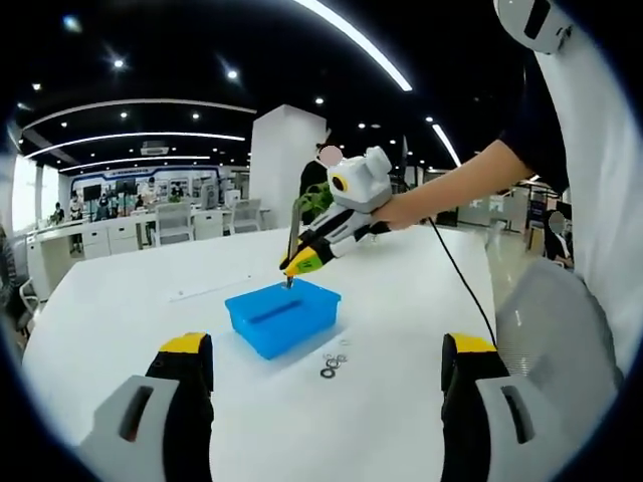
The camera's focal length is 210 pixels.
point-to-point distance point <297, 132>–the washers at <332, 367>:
371.1 centimeters.
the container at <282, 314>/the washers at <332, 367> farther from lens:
The container.
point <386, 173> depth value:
25.4 centimeters.
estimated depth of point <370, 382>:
22.2 centimeters.
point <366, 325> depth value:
35.2 centimeters.
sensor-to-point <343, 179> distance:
26.1 centimeters.
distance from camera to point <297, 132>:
329.0 centimeters.
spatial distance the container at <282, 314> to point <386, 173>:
30.0 centimeters.
